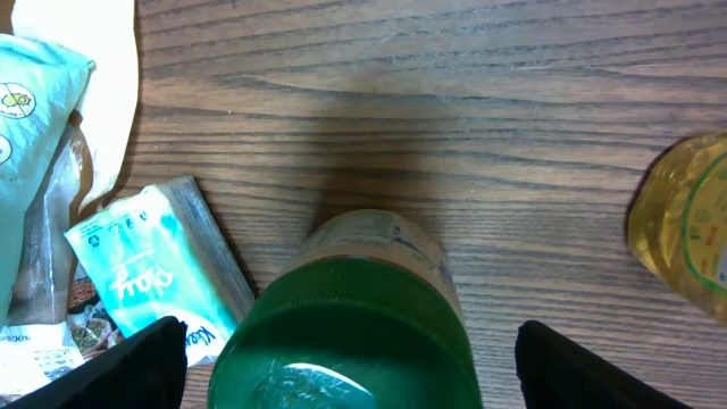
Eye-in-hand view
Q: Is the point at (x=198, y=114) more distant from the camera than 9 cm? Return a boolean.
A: True
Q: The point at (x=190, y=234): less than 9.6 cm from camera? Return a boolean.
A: False
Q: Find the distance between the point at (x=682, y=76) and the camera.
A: Roughly 13.5 cm from the viewpoint.
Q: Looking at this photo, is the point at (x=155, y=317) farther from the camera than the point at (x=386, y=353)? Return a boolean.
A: True
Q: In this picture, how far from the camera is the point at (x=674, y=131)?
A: Its depth is about 13.9 cm.
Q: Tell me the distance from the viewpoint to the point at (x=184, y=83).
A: It's about 15.6 cm away.
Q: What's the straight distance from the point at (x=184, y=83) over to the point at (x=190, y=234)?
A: The distance is about 6.5 cm.
